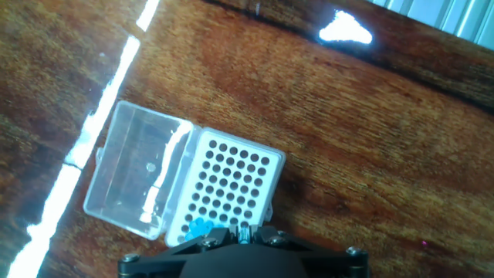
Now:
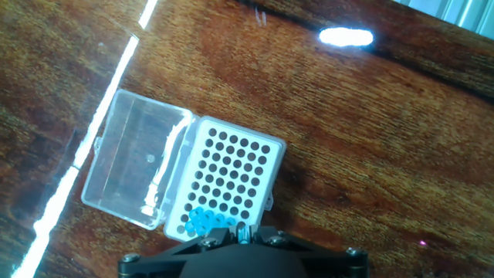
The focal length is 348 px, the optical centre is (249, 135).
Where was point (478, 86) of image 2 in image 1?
[476, 95]
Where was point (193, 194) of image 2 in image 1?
[193, 205]
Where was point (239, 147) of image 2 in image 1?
[239, 158]
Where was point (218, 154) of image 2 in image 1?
[218, 165]
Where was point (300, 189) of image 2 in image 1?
[300, 198]
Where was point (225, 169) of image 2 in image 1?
[225, 180]
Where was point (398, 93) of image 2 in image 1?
[397, 103]
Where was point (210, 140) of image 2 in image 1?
[210, 152]
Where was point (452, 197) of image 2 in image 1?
[450, 205]
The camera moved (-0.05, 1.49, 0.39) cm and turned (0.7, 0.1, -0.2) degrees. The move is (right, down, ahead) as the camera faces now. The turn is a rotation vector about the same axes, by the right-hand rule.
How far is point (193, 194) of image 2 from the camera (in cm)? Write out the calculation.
In image 1: (193, 205)
Lens distortion: small
Corrected for the turn = (193, 205) rotated by (-0.7, -0.1, 0.2) degrees = (192, 209)
Shift in y = 209 - 194 = 15 px
Pixels from centre = 209 - 135 = 74 px
Depth = (focal length * move down - pixels from centre * move ahead) / shift = (348 * 1.49 - 74 * 0.39) / 15 = (518.52 - 28.86) / 15 = 489.66 / 15 = 32.6 cm
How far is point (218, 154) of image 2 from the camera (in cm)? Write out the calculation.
In image 1: (218, 165)
Lens distortion: small
Corrected for the turn = (218, 165) rotated by (-0.7, -0.1, 0.2) degrees = (217, 169)
Shift in y = 169 - 154 = 15 px
Pixels from centre = 169 - 135 = 34 px
Depth = (focal length * move down - pixels from centre * move ahead) / shift = (348 * 1.49 - 34 * 0.39) / 15 = (518.52 - 13.26) / 15 = 505.26 / 15 = 33.7 cm
